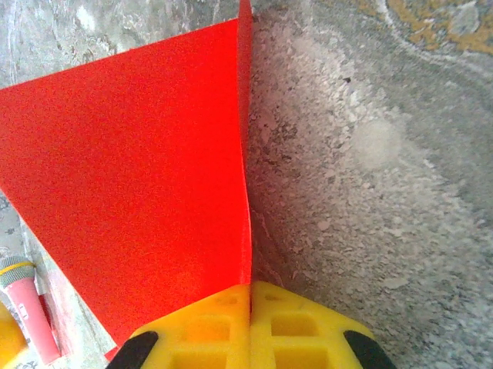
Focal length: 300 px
the red paper @ 122,173 lateral displacement from the fingertips	Left: 0.046 m
the red paper @ 122,173 approach depth from fingertips	0.031 m
hand-cam up/down offset from the gripper axis to the red paper @ 122,173	Up: 0.029 m
